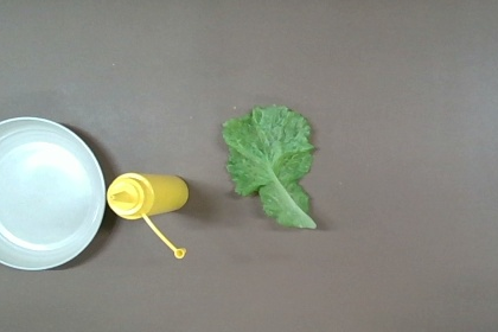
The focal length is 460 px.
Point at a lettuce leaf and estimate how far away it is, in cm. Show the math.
Position in the image: (269, 145)
Edges: (267, 107), (270, 216)
Size in pixels = sqrt((270 - 267)^2 + (216 - 107)^2) = 109 px
Real size ≈ 13.9 cm
Depth = focal length * real size / size in pixels = 460 * 13.9 / 109 = 58.7 cm
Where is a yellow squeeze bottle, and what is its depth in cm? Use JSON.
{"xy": [138, 196], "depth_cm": 41.6}
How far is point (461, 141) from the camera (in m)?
0.59
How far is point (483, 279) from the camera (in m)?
0.60
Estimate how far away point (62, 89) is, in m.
0.60
